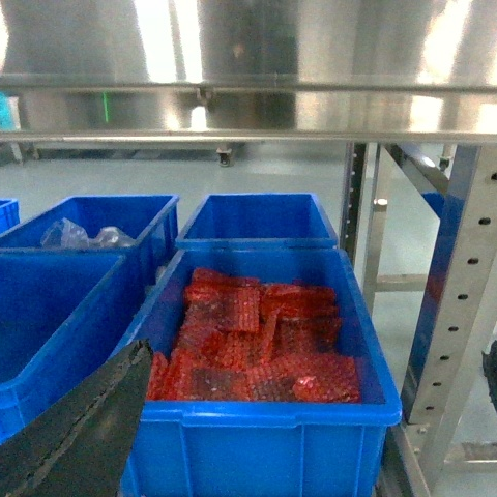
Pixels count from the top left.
three-part fingertip move to the blue bin at <186, 447> ... left 11.8 cm, down 35.2 cm and forward 21.9 cm
